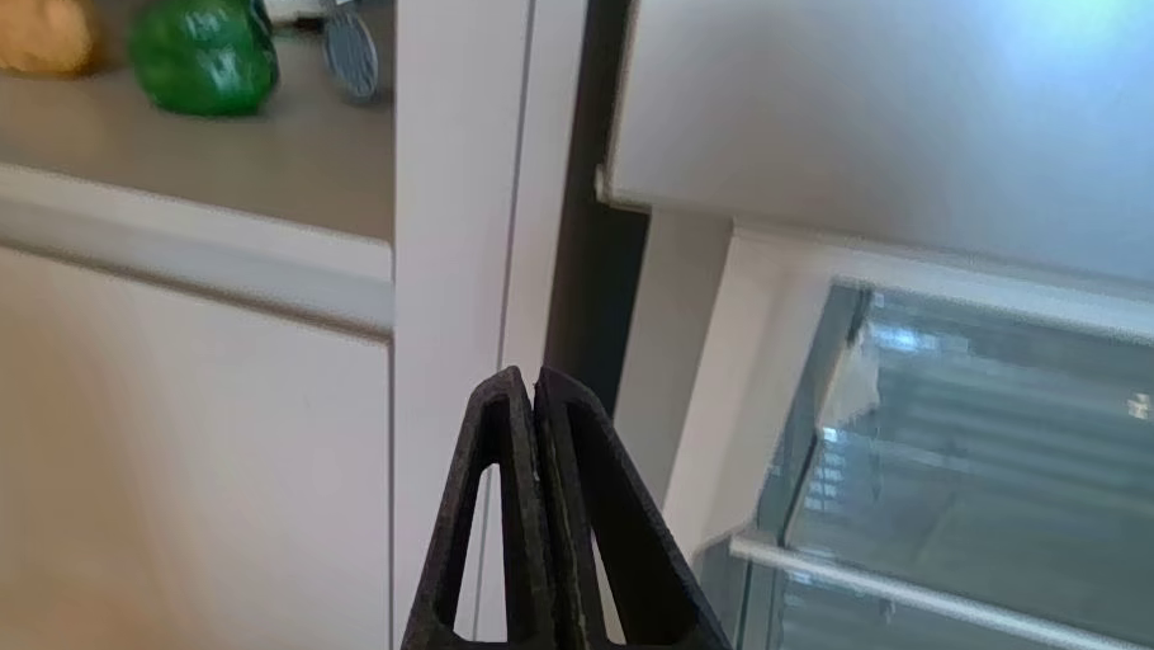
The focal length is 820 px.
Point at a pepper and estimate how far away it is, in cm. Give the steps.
Location: (202, 53)
Edges: (131, 61), (271, 38)
Size in the image = √((271 - 131)² + (61 - 38)²) = 142 px
Actual size ≈ 7.8 cm
Distance from the camera = focal length · actual size / size in the image = 820 · 7.8 / 142 = 45.0 cm
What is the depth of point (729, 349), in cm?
29.9
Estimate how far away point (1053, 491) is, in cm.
32.8
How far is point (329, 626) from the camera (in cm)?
48.4
